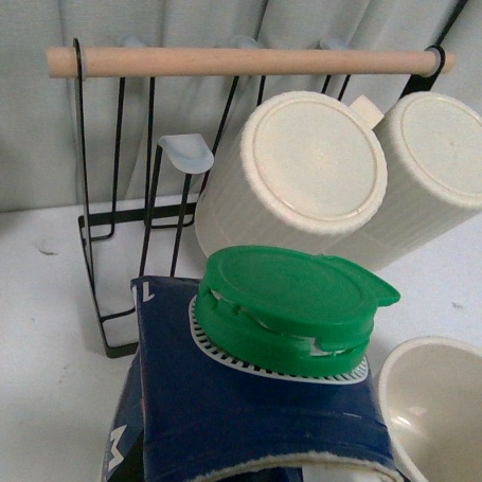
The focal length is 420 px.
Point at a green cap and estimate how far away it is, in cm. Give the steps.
Location: (288, 311)
Endpoints: (197, 297), (372, 325)
Apparent size = √((372 - 197)² + (325 - 297)²) = 177 px
True size ≈ 2.9 cm
Depth = focal length · true size / apparent size = 420 · 2.9 / 177 = 6.9 cm
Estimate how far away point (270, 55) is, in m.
0.23
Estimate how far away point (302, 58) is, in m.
0.23
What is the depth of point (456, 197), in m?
0.21
